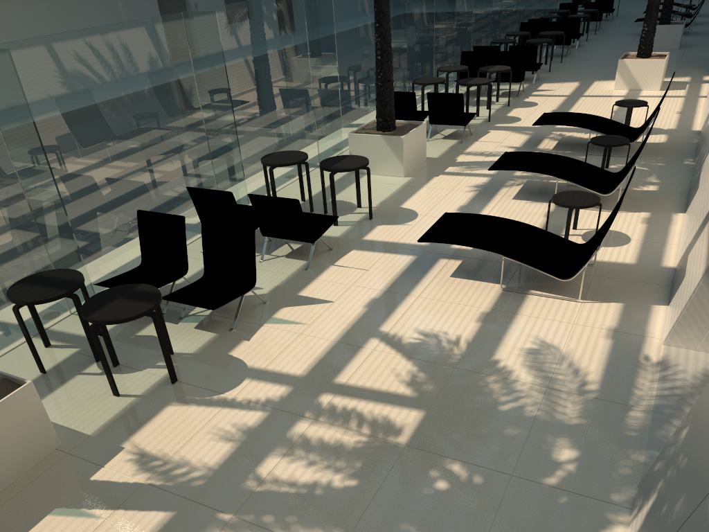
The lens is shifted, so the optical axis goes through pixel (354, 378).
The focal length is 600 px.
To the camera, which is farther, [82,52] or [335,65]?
[335,65]

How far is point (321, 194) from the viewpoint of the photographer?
954 cm

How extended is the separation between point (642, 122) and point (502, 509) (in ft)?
35.0

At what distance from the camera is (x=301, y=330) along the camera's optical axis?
20.3 feet

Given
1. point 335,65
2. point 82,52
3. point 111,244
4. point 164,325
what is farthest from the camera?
point 335,65

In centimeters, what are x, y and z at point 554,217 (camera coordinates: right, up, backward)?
(271, 218, -817)

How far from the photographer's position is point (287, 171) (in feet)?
32.7

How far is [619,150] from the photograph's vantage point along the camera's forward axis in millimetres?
10394

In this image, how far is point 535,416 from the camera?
191 inches

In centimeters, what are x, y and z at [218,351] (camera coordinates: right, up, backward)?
(-134, 26, -595)

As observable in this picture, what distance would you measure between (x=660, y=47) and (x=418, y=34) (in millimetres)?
9684

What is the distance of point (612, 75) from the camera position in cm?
1568

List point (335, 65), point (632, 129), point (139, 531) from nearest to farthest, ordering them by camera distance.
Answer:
point (139, 531)
point (335, 65)
point (632, 129)

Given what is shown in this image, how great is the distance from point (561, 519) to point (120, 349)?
447 centimetres

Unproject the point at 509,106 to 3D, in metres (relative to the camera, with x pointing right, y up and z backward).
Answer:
(3.50, 6.13, -13.61)

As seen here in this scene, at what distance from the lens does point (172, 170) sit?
769 cm

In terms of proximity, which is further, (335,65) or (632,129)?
(632,129)

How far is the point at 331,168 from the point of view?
804cm

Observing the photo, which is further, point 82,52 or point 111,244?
point 111,244

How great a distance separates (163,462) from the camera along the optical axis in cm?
469

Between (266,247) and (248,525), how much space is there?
475cm

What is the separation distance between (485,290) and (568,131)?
22.4 feet

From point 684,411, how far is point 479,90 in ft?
33.2
